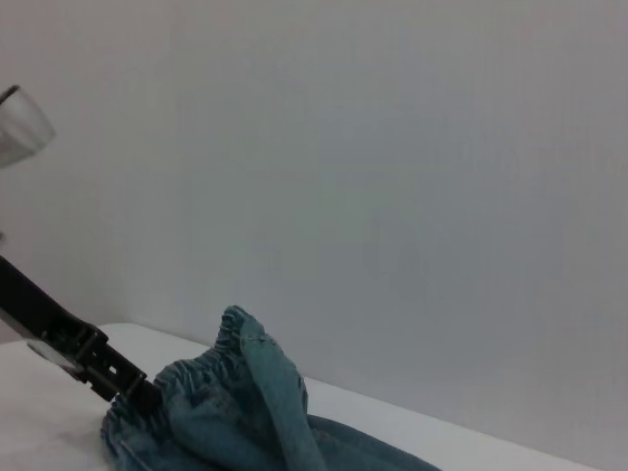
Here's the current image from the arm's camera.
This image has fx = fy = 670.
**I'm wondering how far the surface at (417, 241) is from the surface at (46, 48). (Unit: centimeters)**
The distance is about 63.8 centimeters.

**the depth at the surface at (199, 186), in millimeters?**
The surface at (199, 186) sits about 741 millimeters away.

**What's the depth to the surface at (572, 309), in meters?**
0.463 meters.

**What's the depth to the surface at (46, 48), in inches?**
36.4 inches or so.

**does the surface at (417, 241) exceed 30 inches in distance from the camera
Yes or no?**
no

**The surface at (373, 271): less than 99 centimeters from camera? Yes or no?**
yes

